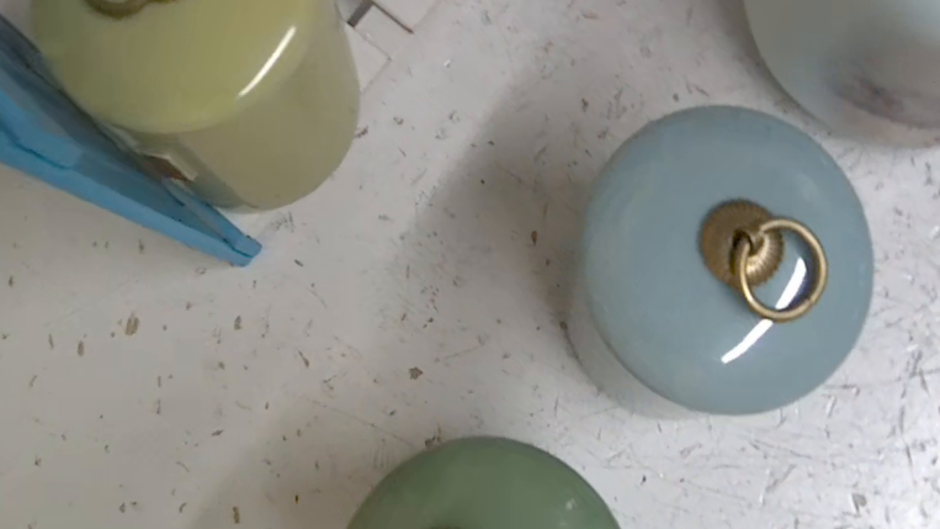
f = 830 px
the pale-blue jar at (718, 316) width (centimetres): 7.6
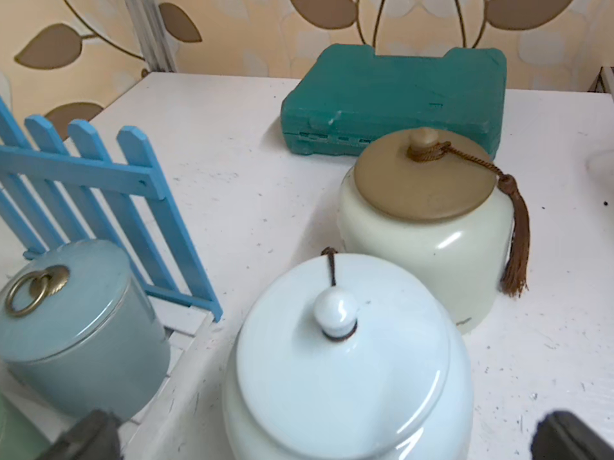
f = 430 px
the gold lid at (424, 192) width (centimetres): 8.4
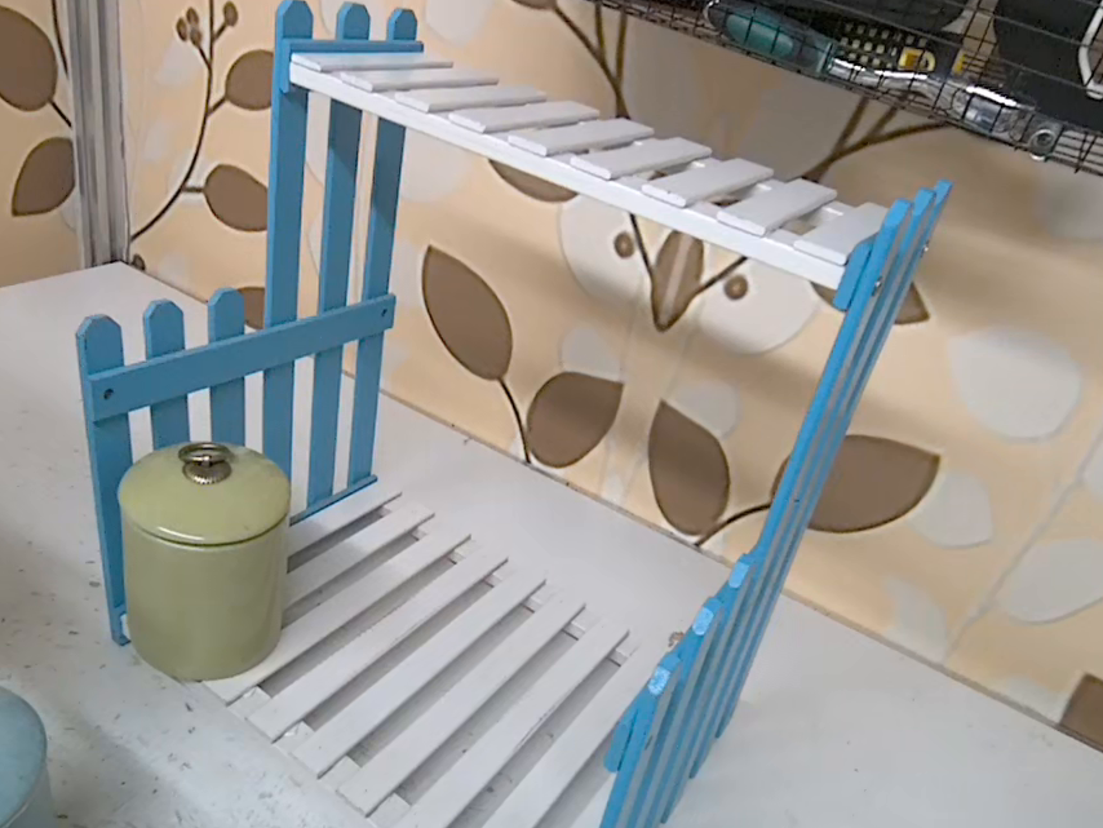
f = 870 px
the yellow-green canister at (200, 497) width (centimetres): 7.3
